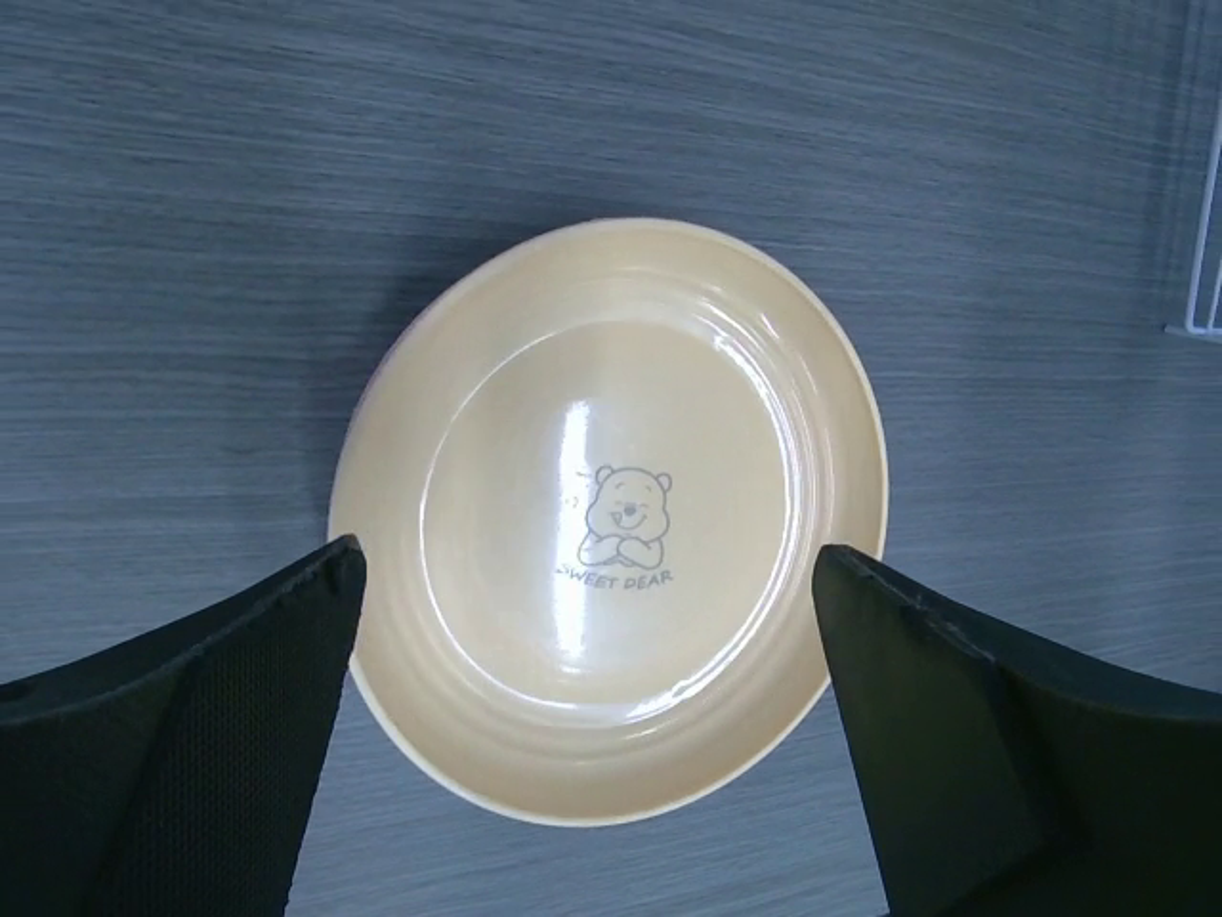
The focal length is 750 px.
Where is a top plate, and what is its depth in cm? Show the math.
Location: (604, 459)
Edge pixels: (562, 229), (662, 811)
Apparent size = sqrt((662 - 562)**2 + (811 - 229)**2) = 591 px
Actual size ~ 19.6 cm
Depth = focal length * actual size / apparent size = 750 * 19.6 / 591 = 24.9 cm
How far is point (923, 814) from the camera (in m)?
0.10
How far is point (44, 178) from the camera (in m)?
0.21
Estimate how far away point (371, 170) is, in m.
0.24
